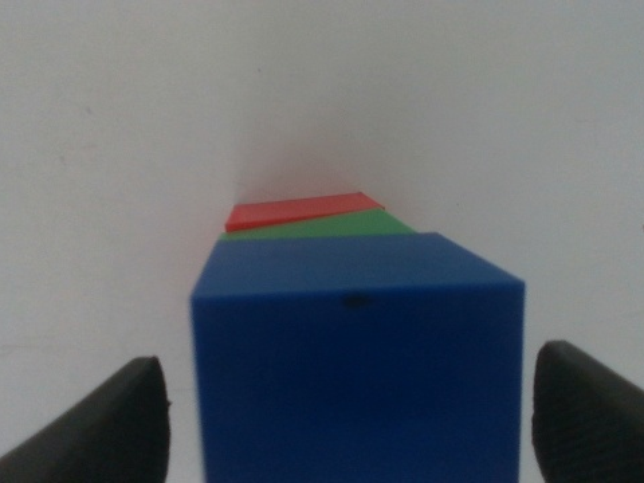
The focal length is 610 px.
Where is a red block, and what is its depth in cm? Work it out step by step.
Pixel: (252, 215)
Endpoints: (228, 219), (369, 198)
Apparent size = sqrt((369 - 228)^2 + (219 - 198)^2) = 143 px
True size: about 5.3 cm
Depth = focal length * true size / apparent size = 610 * 5.3 / 143 = 22.6 cm
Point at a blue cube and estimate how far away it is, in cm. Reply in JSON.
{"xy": [357, 329], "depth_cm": 11.9}
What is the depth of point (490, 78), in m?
0.231
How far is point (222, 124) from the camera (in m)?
0.220
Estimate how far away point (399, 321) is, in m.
0.121
